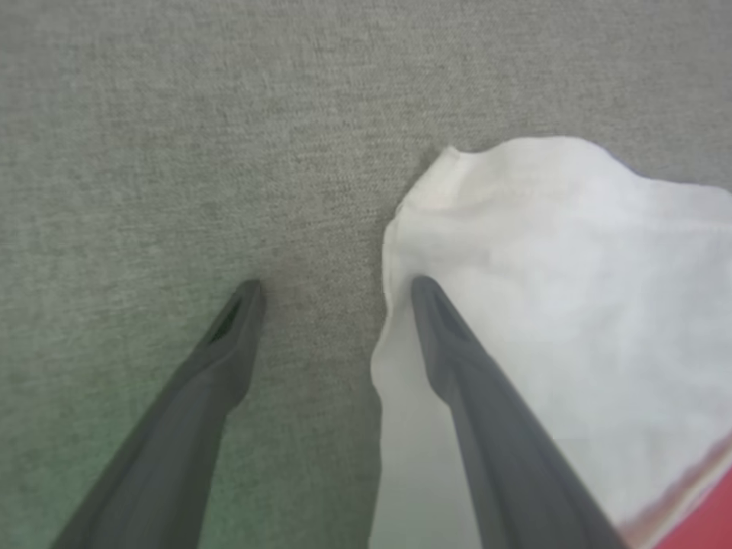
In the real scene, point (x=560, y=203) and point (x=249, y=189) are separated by 96 millimetres, point to point.
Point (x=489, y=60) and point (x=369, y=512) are 143 millimetres apart.
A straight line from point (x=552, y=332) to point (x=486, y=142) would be 63 millimetres long.
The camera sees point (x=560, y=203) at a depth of 120 millimetres.
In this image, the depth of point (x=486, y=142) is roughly 118 millimetres.
